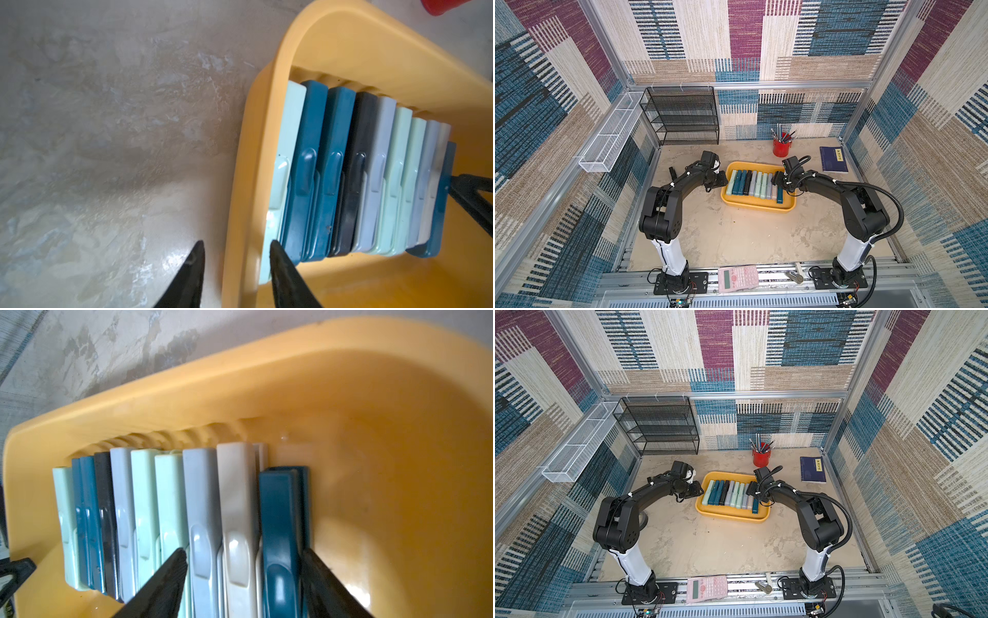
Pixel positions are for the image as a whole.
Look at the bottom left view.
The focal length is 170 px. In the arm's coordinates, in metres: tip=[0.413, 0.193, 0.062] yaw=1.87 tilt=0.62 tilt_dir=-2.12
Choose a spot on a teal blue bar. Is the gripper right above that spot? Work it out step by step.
Teal blue bar: pixel (280, 523)
Going straight down, the gripper lands at: (245, 560)
Gap right in the picture ~ 0.019 m
Gap up in the picture ~ 0.022 m
Picture right, in the arm's axes = (cos(yaw), sin(yaw)) = (cos(1.87), sin(1.87)) = (-0.295, 0.956)
Picture up, in the arm's axes = (-sin(yaw), cos(yaw)) = (-0.956, -0.295)
Move = gap right * picture right + gap up * picture up = 0.019 * (-0.295, 0.956) + 0.022 * (-0.956, -0.295) = (-0.027, 0.012) m
Target = tip + move = (0.413, 0.193) + (-0.027, 0.012) = (0.386, 0.205) m
Length of the move = sqrt((-0.027)**2 + 0.012**2) = 0.030 m
Lined up (within 0.02 m)? 0.030 >= 0.02, so no
